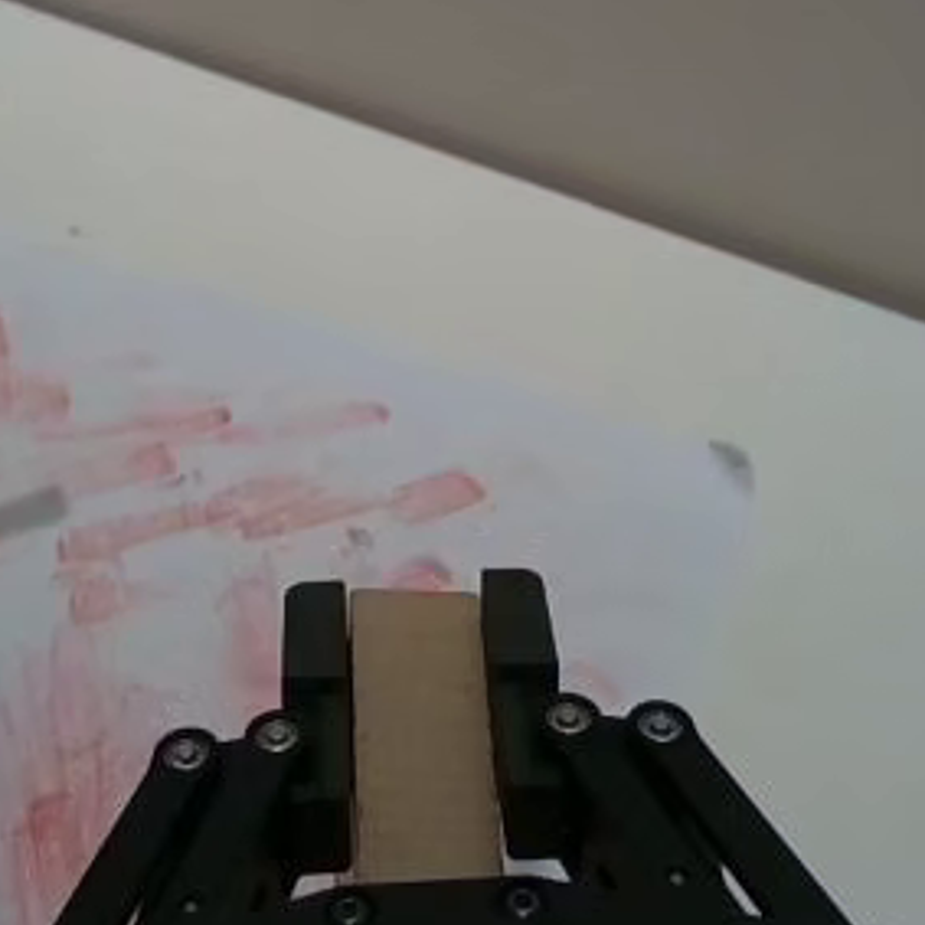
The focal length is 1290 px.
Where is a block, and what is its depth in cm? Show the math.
Location: (423, 759)
Opposite edges: (356, 735), (493, 734)
Apparent size = √((493 - 356)² + (735 - 734)²) = 137 px
Physical size ≈ 1.6 cm
Depth = focal length · physical size / apparent size = 1290 · 1.6 / 137 = 15.1 cm
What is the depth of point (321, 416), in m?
0.32
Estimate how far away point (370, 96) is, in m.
0.43
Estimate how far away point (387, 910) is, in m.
0.11
